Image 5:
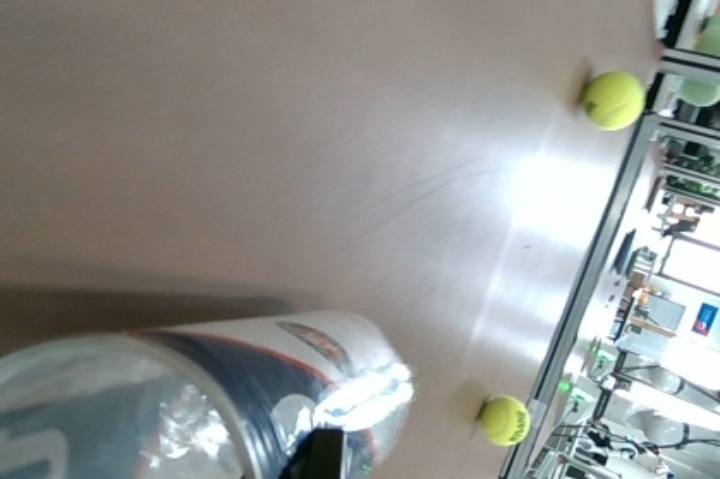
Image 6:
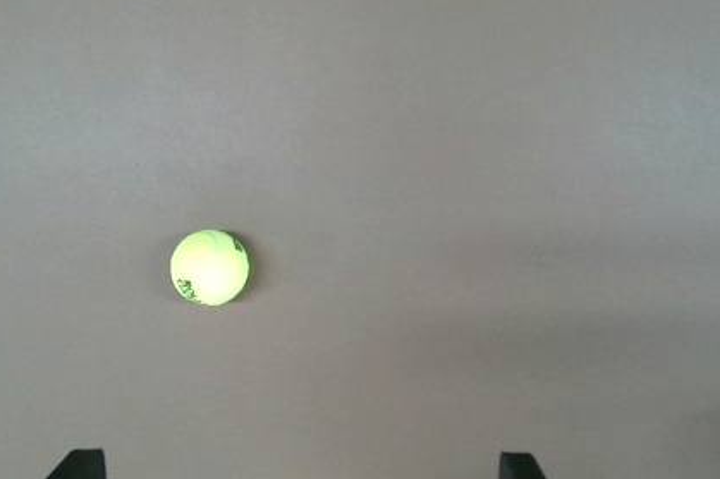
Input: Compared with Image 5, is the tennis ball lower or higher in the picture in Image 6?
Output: Higher
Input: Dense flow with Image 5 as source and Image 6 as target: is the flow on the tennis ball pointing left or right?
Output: Left
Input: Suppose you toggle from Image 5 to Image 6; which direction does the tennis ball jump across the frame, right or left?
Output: Left
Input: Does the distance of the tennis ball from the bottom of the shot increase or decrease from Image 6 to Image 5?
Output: Decrease
